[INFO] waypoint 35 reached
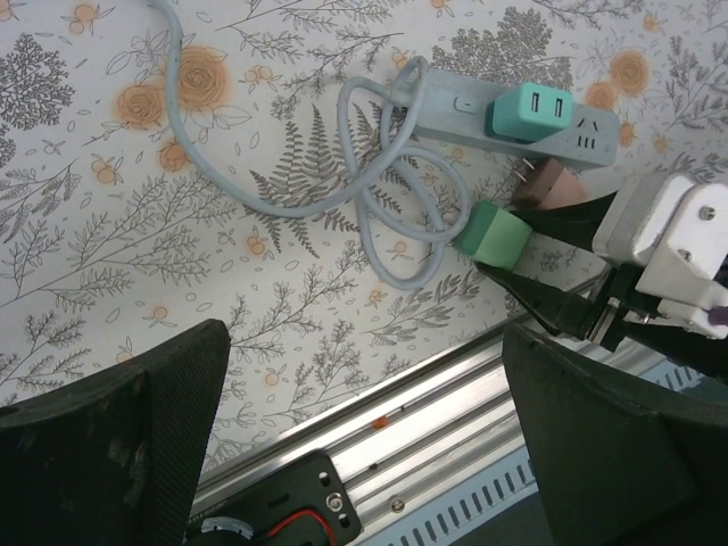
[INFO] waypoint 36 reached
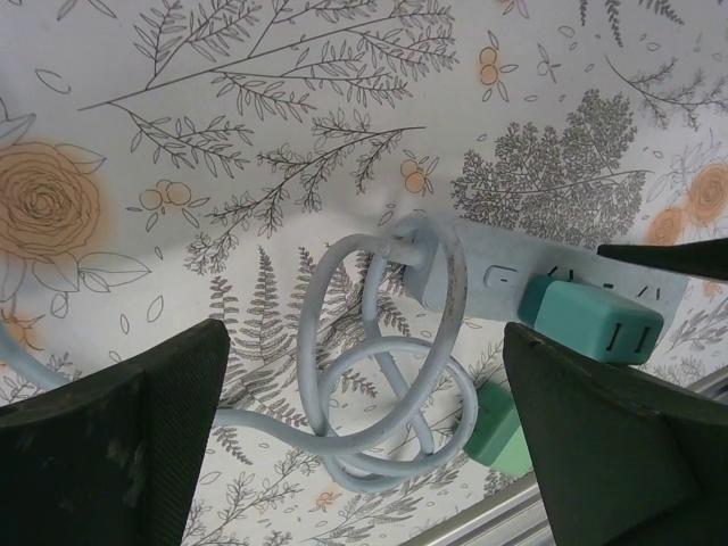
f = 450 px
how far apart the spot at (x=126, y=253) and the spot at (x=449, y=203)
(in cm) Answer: Approx. 14.8 centimeters
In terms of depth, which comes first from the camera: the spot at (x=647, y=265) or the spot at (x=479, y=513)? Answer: The spot at (x=647, y=265)
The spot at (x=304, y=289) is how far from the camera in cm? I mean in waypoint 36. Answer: Approx. 20.9 centimeters
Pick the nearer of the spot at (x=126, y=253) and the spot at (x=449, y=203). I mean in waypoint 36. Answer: The spot at (x=126, y=253)
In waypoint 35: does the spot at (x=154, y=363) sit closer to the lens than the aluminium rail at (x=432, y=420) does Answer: Yes
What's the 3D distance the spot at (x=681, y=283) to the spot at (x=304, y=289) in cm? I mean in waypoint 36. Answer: Approx. 22.0 centimeters
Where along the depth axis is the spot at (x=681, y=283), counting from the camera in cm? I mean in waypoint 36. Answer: Approx. 25.8 centimeters
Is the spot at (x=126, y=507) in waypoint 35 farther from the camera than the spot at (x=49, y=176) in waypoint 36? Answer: No
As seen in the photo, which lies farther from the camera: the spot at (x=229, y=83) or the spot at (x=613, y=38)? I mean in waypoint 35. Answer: The spot at (x=613, y=38)
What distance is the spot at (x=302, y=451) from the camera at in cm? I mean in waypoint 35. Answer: Approx. 32.5 centimeters
